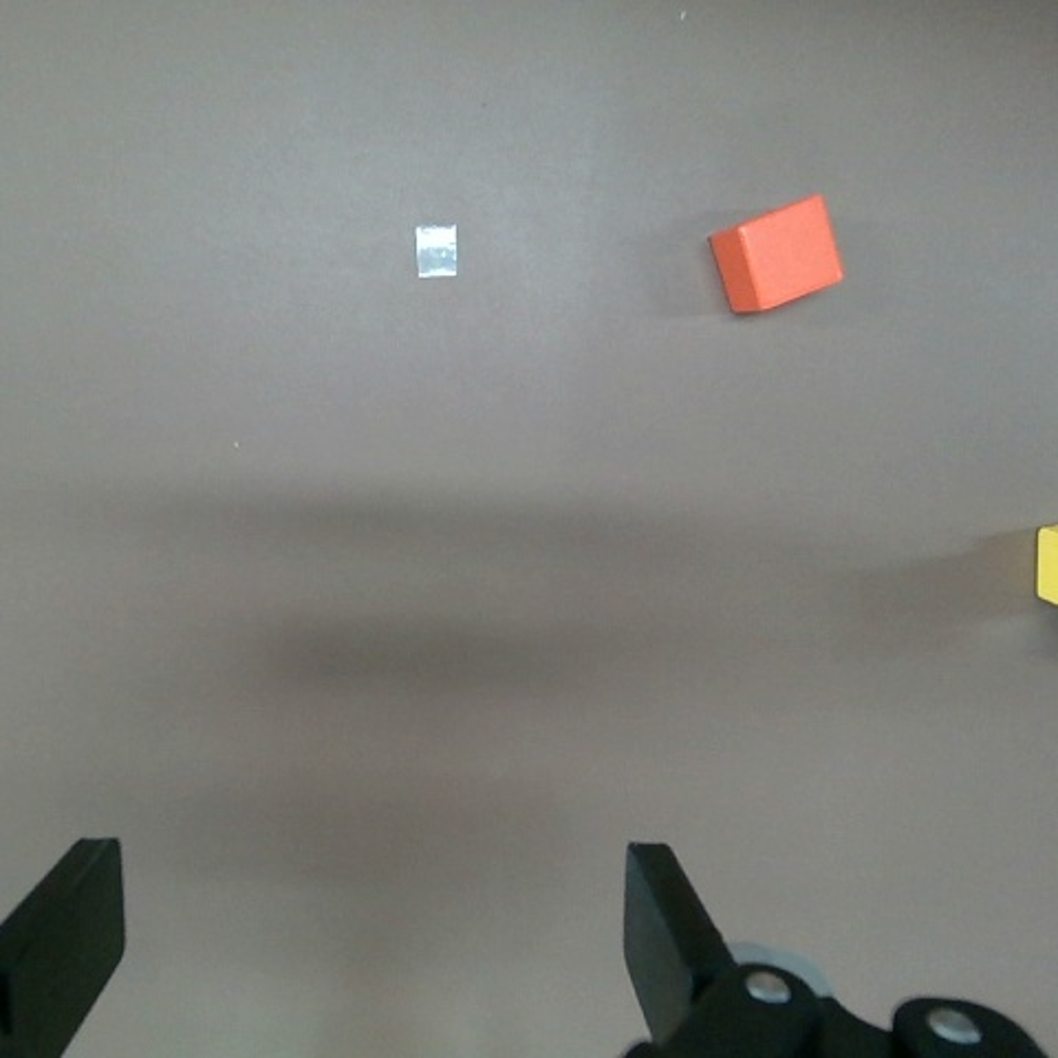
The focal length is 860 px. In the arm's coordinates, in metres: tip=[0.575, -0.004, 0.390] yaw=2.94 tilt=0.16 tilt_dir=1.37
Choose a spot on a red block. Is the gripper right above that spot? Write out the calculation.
Red block: at (779, 254)
Going straight down, the gripper lands at: (412, 484)
Gap right in the image ≈ 0.208 m
Gap up in the image ≈ 0.133 m
Image right, in the arm's axes = (cos(yaw), sin(yaw)) = (cos(2.94), sin(2.94)) = (-0.980, 0.200)
Image up, in the arm's axes = (-sin(yaw), cos(yaw)) = (-0.200, -0.980)
Move = gap right × image right + gap up × image up = 0.208 × (-0.980, 0.200) + 0.133 × (-0.200, -0.980) = (-0.230, -0.089) m
Target = tip + move = (0.575, -0.004) + (-0.230, -0.089) = (0.345, -0.093) m
Length of the move = √((-0.230)² + (-0.089)²) = 0.247 m
Lined up (within 0.02 m)? 0.247 ≥ 0.02, so no
